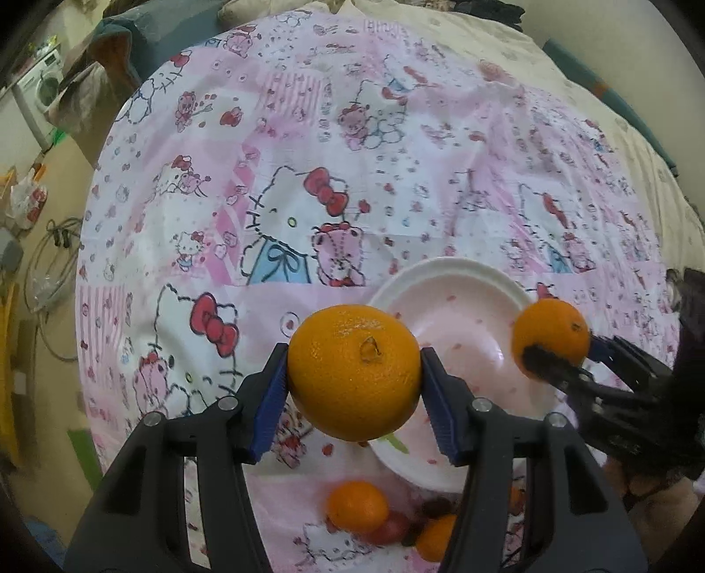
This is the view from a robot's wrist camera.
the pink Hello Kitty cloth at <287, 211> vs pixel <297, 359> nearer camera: Pixel <297, 359>
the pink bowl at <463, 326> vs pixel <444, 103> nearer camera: The pink bowl at <463, 326>
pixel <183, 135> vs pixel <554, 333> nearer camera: Pixel <554, 333>
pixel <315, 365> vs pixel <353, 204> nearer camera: Pixel <315, 365>
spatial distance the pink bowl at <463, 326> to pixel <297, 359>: 0.18 m
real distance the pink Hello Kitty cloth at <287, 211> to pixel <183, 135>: 0.17 m
